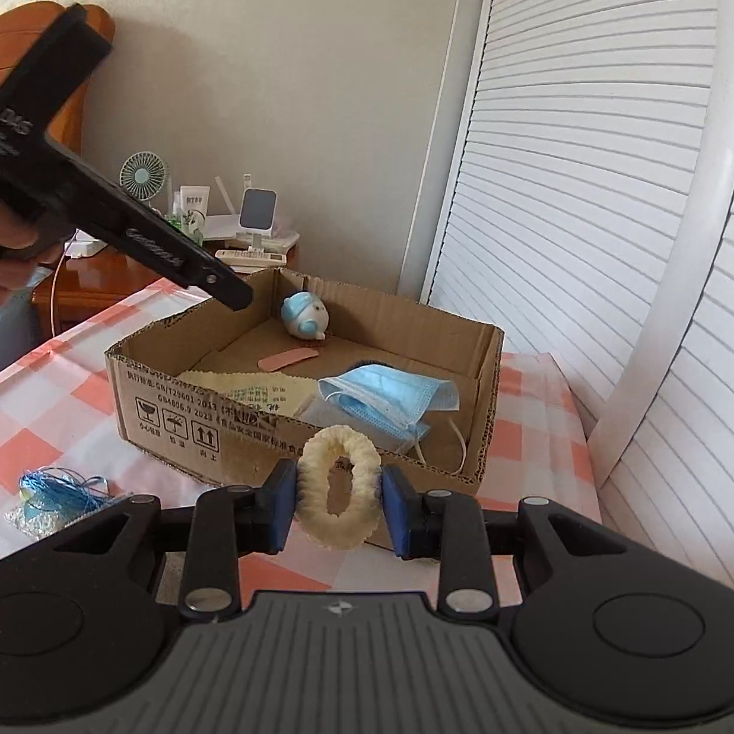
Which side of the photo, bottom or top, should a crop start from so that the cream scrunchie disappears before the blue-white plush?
bottom
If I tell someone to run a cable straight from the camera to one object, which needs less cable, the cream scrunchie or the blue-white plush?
the cream scrunchie
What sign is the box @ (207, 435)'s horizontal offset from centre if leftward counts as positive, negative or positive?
positive
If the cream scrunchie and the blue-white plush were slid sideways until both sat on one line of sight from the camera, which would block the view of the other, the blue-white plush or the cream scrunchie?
the cream scrunchie
